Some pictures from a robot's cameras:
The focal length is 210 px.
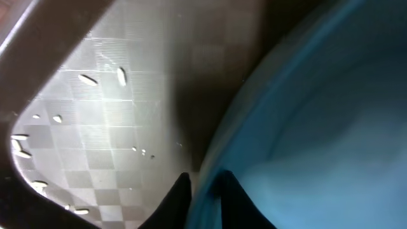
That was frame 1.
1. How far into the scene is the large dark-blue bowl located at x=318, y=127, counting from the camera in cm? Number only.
9.7
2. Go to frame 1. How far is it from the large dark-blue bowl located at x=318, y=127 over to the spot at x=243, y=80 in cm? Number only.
4.3
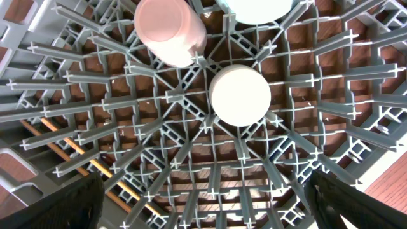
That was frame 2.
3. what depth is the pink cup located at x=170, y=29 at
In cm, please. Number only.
19.3
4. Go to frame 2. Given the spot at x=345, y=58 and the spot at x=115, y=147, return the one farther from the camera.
spot at x=115, y=147
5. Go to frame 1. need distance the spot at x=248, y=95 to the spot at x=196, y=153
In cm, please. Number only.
3.9
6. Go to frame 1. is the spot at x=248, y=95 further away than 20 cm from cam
Nope
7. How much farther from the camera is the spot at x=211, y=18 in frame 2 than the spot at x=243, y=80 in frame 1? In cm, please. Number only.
20.1
